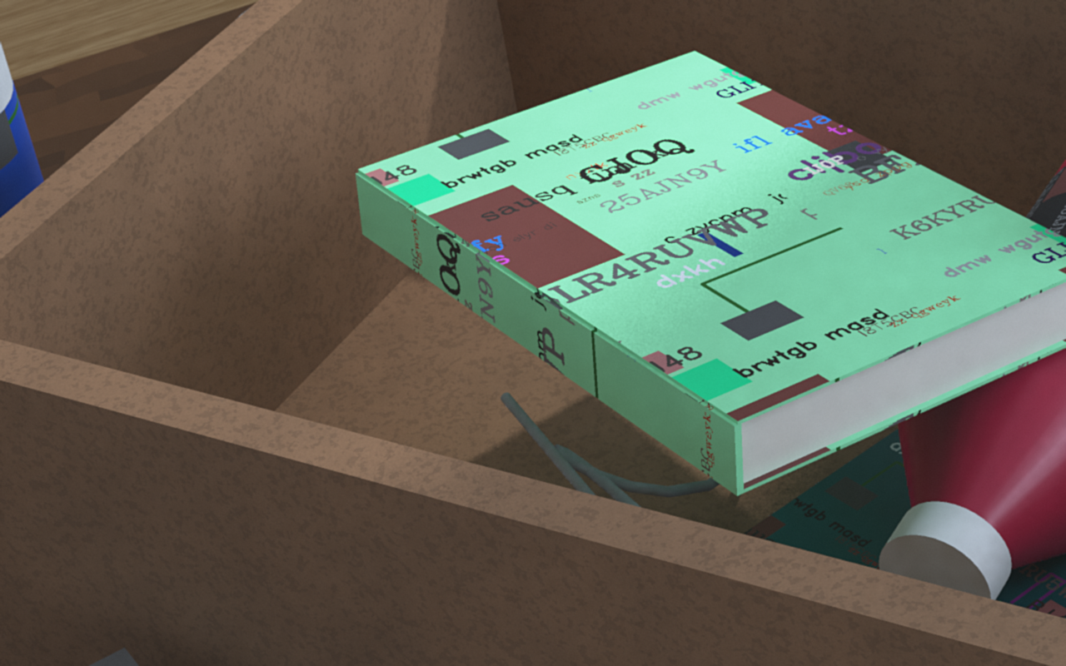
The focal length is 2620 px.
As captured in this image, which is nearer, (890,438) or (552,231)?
(552,231)

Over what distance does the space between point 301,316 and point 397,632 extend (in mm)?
218

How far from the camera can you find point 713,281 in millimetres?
662

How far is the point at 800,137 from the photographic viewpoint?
0.729 metres

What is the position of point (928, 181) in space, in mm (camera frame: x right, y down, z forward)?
(106, -41, 701)

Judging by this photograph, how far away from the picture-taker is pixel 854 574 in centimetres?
55.3

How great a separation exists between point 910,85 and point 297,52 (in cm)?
19.2

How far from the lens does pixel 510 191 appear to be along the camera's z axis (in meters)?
0.713

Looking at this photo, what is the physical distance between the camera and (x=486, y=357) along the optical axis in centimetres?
83.5

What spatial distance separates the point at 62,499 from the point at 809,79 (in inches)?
11.68

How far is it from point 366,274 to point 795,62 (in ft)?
0.510

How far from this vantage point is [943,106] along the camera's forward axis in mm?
822

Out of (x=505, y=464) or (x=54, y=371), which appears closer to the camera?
(x=54, y=371)

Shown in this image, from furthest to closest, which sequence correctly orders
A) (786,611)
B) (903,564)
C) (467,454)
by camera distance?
(467,454) > (903,564) > (786,611)

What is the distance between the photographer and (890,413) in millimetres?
636

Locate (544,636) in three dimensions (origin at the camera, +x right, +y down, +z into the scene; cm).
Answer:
(0.3, 7.0, 60.3)

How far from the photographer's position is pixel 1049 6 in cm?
78.0
